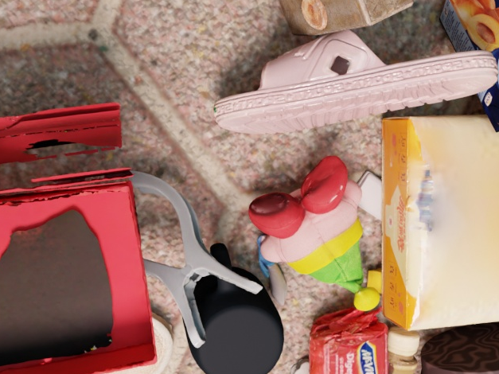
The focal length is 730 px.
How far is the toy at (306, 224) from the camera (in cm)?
67.0
